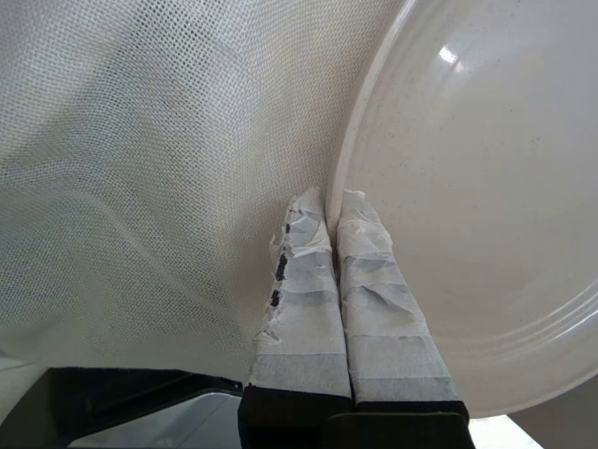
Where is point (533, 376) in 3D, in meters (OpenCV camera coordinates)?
(0.111, 0.072, 0.199)

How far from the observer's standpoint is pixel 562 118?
0.171 m

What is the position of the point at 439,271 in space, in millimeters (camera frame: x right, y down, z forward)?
(59, 20, 180)

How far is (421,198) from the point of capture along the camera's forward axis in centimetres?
16.3

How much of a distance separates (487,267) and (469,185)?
0.137ft

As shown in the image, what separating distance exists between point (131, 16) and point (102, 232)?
0.058 metres

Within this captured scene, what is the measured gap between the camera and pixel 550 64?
0.159 m

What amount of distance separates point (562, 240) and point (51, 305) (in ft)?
0.688

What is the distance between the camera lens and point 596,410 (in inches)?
9.50

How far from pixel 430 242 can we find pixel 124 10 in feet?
0.440

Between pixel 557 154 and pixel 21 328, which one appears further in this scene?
pixel 557 154

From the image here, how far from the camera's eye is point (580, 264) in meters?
0.203

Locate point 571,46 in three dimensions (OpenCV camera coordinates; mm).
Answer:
(101, -66, 159)

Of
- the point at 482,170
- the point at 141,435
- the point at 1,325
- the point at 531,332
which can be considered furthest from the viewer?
the point at 141,435

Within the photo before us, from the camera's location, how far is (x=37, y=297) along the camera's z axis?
127 millimetres

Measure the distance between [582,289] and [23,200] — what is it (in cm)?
23.3

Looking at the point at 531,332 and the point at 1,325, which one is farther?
the point at 531,332

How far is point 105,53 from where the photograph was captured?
0.296 feet

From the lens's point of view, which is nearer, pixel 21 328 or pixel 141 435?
pixel 21 328

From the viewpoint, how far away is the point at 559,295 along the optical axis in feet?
0.672

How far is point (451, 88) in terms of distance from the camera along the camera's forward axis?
0.149 metres

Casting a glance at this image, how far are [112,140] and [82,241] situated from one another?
3.2 centimetres

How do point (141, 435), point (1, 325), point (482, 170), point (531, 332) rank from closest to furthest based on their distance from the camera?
point (1, 325) < point (482, 170) < point (531, 332) < point (141, 435)
